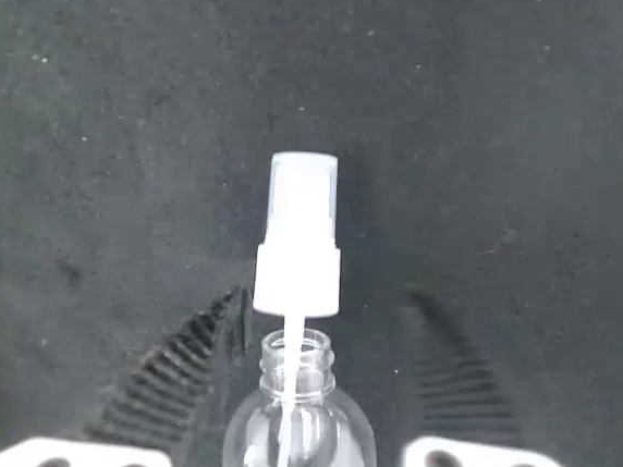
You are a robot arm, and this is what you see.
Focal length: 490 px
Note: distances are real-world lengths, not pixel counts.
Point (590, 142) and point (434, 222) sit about five centimetres from each other.
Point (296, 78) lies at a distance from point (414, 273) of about seven centimetres.
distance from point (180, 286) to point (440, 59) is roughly ten centimetres
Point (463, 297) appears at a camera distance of fifteen centimetres.
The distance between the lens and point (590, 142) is fifteen centimetres.
